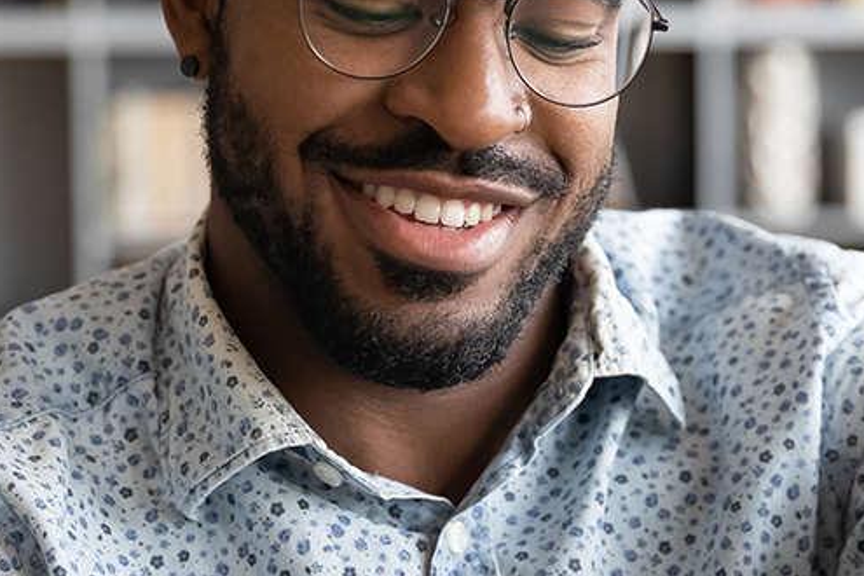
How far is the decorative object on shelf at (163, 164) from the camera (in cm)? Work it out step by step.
Opposite edges: (145, 87), (149, 253)
Physical size ≈ 36.2 cm
Size in pixels = √((149 − 145)² + (253 − 87)²) = 166 px
Focal length ≈ 1820 px
Distance = focal length × physical size / size in pixels = 1820 × 36.2 / 166 = 396.9 cm
